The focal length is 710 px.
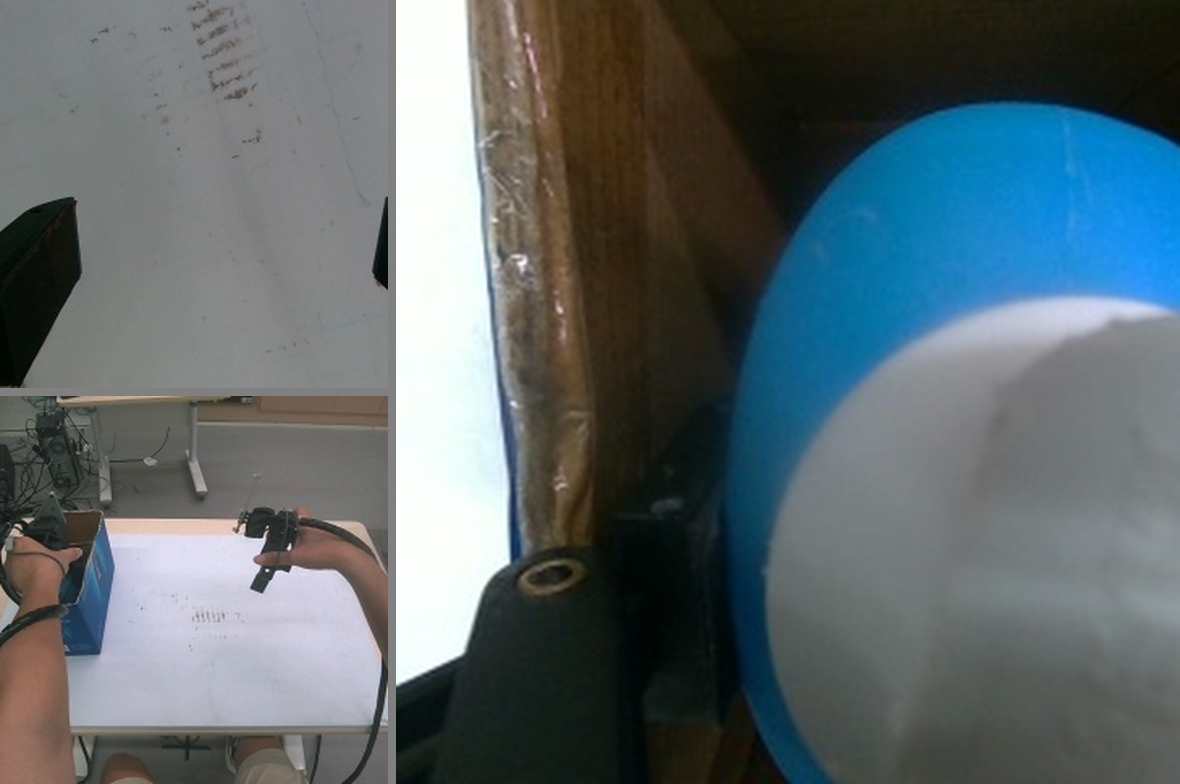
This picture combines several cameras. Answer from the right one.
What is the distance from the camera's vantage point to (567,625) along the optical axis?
68 mm

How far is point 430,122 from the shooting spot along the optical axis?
0.795 ft

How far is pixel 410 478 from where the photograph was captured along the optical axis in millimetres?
266

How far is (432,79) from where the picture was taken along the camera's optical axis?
239 mm

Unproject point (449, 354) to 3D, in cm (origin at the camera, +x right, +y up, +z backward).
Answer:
(-11.1, 1.3, -25.5)

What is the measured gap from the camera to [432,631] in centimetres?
27.5

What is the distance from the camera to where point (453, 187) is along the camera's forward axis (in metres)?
0.24

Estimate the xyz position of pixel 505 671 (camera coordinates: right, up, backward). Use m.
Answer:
(-0.024, -0.024, -0.064)

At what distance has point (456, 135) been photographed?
24.1cm

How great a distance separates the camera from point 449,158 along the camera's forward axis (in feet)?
0.80

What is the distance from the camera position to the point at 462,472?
0.26m
